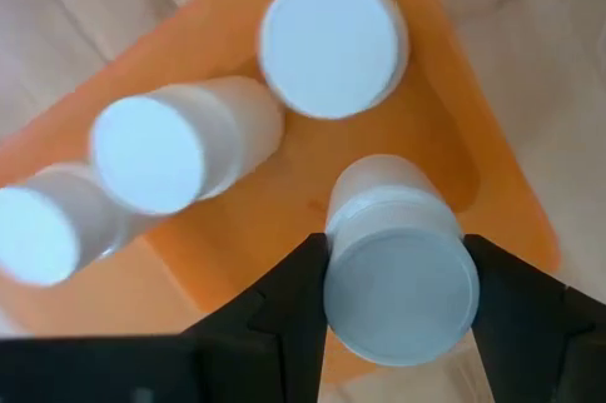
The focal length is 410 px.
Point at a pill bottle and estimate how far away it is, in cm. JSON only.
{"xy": [396, 264], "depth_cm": 9.1}
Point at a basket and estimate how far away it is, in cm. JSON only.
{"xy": [481, 167], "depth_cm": 18.1}
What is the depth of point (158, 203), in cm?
12.2
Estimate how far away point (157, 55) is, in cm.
18.1
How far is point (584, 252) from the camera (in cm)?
18.8
